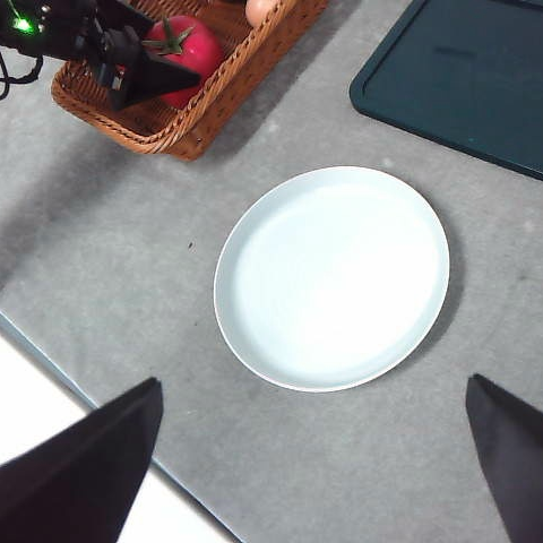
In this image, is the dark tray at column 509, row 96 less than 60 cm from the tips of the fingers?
Yes.

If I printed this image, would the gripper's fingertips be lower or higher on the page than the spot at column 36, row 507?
Higher.

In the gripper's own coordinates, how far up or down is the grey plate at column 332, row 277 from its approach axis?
Down: 7.9 cm.

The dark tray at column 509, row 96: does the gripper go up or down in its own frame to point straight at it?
Up.

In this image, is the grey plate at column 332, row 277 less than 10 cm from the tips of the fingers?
No.

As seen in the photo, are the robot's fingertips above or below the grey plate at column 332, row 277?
Below.

